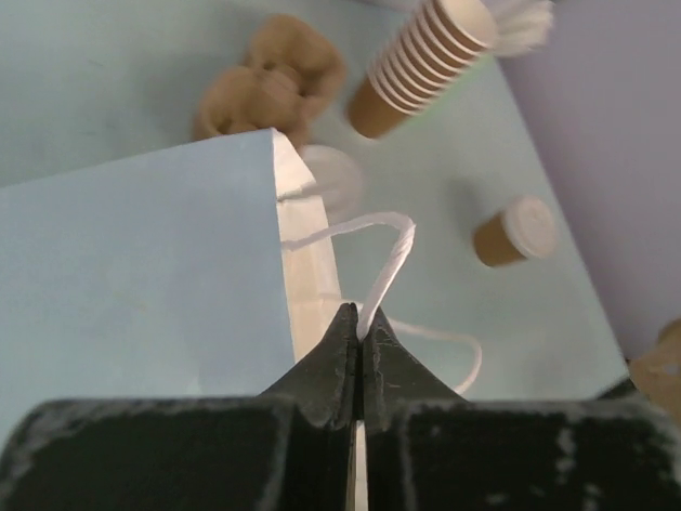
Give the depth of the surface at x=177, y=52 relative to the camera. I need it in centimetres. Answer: The surface at x=177, y=52 sits about 54.1 cm away.
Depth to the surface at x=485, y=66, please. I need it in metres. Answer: 0.884 m, roughly.
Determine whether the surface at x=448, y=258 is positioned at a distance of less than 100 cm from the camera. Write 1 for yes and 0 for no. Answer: 1
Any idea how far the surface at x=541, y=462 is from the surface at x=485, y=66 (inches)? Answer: I get 38.3 in.
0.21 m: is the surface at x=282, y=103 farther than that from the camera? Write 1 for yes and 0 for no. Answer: 1
